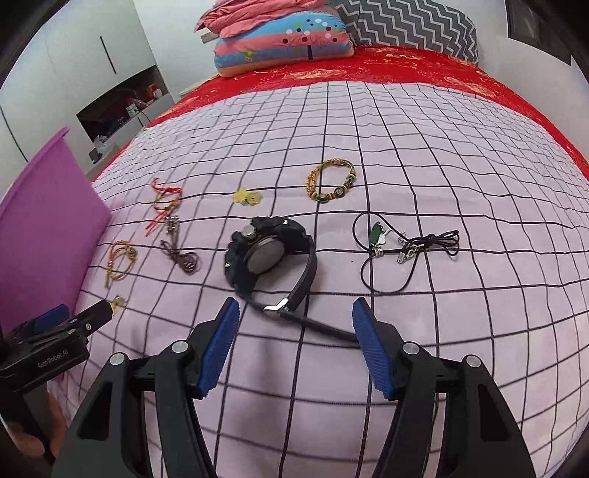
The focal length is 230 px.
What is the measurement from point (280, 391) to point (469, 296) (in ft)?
0.497

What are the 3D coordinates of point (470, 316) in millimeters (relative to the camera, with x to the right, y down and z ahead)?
(126, 47, 123)

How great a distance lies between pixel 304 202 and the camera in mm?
217

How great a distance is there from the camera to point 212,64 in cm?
139.5

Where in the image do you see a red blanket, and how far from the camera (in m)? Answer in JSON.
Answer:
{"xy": [405, 70], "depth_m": 0.544}

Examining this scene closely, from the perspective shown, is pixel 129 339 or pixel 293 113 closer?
pixel 129 339

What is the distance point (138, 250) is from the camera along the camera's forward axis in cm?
22.5

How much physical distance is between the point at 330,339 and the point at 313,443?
2.86 inches

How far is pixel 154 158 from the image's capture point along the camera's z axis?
37.3 centimetres

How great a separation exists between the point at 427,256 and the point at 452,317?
0.053m

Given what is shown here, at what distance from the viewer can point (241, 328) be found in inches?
6.10

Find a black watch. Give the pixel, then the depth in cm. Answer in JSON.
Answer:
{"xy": [269, 257], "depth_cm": 16.6}

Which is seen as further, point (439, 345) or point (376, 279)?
point (376, 279)

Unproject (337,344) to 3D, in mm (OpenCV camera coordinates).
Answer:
(27, 61, 137)

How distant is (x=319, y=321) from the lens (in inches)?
5.85

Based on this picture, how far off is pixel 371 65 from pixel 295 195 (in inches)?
32.12

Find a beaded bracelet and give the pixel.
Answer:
(331, 182)

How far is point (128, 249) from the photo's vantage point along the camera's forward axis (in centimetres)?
22.8

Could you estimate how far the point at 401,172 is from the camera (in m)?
0.217

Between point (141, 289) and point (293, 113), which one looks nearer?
point (141, 289)

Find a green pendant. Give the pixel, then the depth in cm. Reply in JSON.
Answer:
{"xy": [398, 250], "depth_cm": 16.8}
